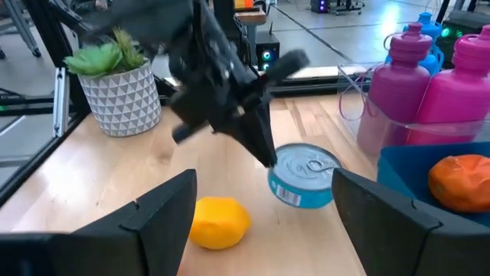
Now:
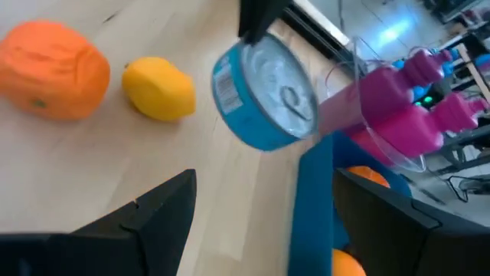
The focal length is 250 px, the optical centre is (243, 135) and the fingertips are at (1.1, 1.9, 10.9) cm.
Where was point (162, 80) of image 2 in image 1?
[213, 216]
